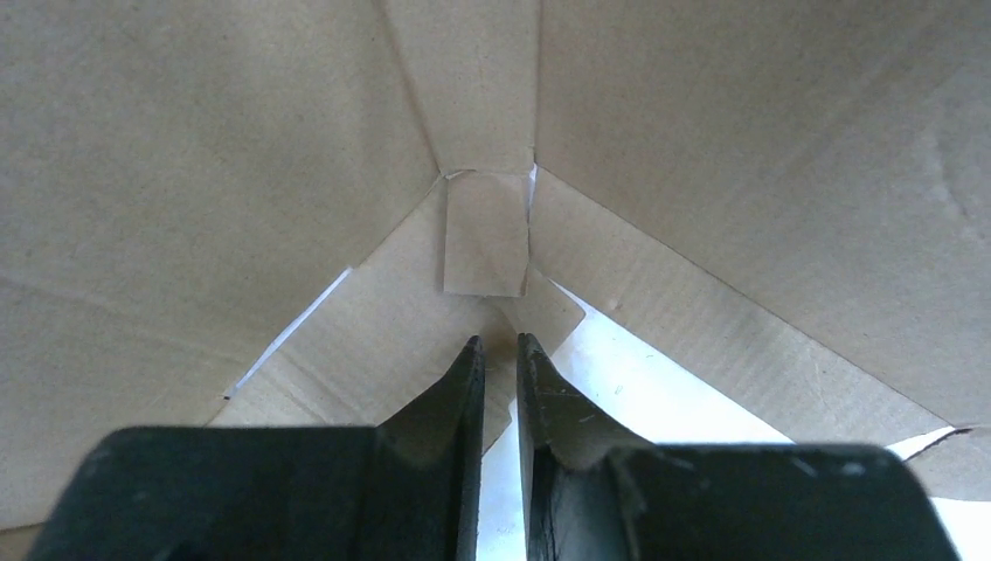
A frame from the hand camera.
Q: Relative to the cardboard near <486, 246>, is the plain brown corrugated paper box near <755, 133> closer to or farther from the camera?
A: Closer.
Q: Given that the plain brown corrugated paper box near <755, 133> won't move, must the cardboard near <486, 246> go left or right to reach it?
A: Right.
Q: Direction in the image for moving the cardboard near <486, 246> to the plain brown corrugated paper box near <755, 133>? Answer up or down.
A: Up.
